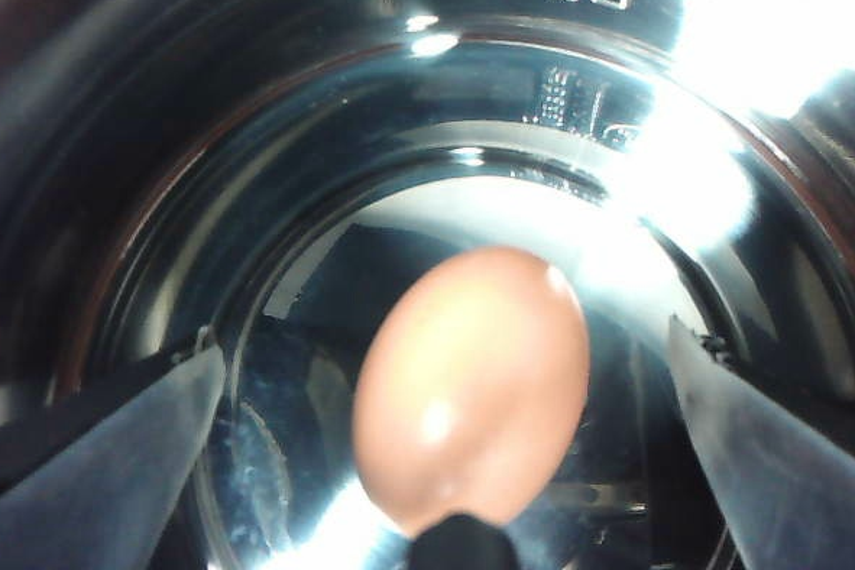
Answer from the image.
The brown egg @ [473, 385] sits 1.5cm from the gripper's fingertips.
